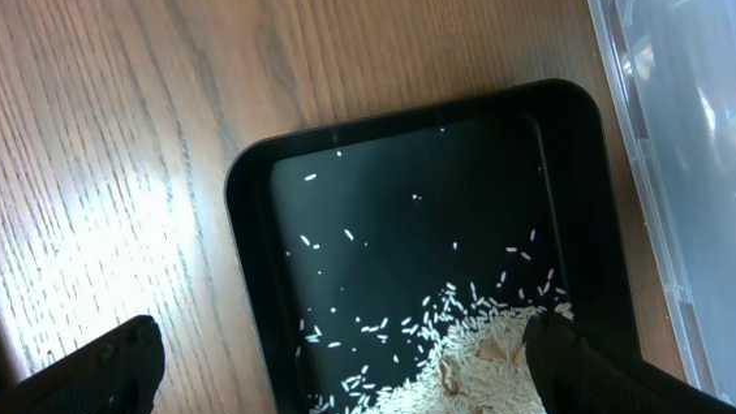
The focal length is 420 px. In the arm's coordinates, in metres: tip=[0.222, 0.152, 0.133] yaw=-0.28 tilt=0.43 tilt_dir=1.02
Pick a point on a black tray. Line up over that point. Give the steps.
Black tray: pixel (253, 251)
Spot straight below the gripper: (310, 236)
Error right in the image ≈ -0.030 m
Error up in the image ≈ -0.005 m
Image right, in the arm's axes = (cos(yaw), sin(yaw)) = (cos(-0.28), sin(-0.28)) = (0.961, -0.276)
Image up, in the arm's axes = (-sin(yaw), cos(yaw)) = (0.276, 0.961)
Move = error right * image right + error up * image up = -0.030 * (0.961, -0.276) + (-0.005) * (0.276, 0.961) = (-0.030, 0.003) m
Target = tip + move = (0.222, 0.152) + (-0.030, 0.003) = (0.192, 0.155) m
Distance to move = sqrt((-0.030)^2 + 0.003^2) = 0.030 m
Already lined up (within 0.02 m)? 0.030 >= 0.02, so no
